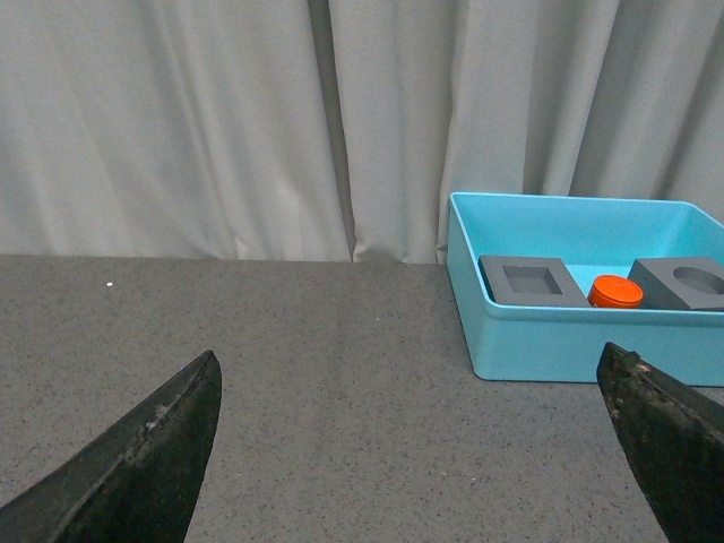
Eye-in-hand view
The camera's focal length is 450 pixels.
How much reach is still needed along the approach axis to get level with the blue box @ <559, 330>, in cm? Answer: approx. 24.7 centimeters
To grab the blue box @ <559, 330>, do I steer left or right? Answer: right
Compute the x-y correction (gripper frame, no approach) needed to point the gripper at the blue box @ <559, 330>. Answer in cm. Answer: right: 16.8 centimeters, down: 17.6 centimeters
